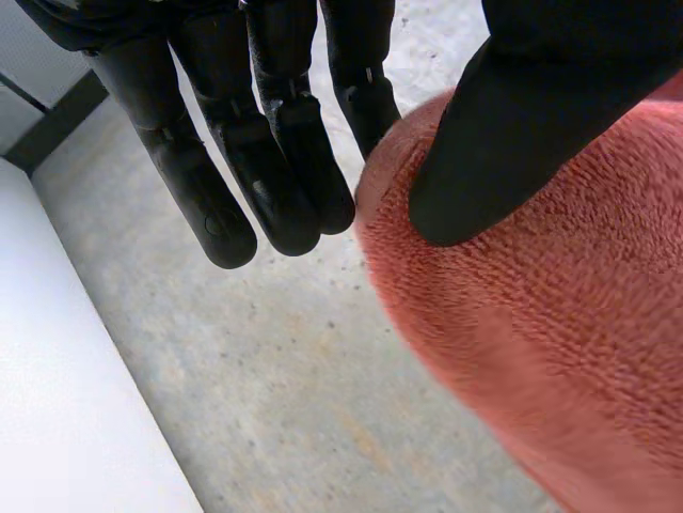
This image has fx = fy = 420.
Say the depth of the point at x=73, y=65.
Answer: approximately 43.1 inches
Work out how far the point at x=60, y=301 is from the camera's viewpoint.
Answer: approximately 28.5 inches
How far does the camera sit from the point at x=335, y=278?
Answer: approximately 25.1 inches
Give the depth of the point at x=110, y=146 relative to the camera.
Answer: approximately 40.5 inches
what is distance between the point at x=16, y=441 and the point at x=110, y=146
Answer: approximately 31.4 inches
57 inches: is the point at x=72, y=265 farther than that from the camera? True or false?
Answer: false
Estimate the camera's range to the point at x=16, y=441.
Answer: approximately 16.9 inches
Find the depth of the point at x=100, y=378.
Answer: approximately 24.7 inches
